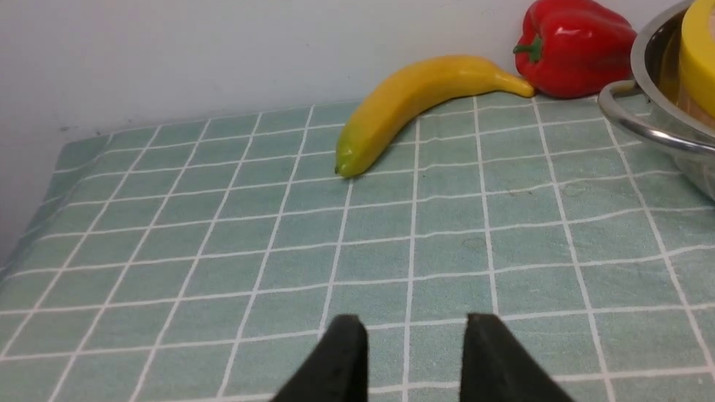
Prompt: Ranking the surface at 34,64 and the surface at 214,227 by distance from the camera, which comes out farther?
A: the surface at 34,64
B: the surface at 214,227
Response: A

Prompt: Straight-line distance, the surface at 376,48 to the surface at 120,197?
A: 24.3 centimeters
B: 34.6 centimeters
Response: A

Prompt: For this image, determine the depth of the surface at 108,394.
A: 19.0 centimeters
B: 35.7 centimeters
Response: B

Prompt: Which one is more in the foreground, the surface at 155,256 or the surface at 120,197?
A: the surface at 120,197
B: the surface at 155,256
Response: B

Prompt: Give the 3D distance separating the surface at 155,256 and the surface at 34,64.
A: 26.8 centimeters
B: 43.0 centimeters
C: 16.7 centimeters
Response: A

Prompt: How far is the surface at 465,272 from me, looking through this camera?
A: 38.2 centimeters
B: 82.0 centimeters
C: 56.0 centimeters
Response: A

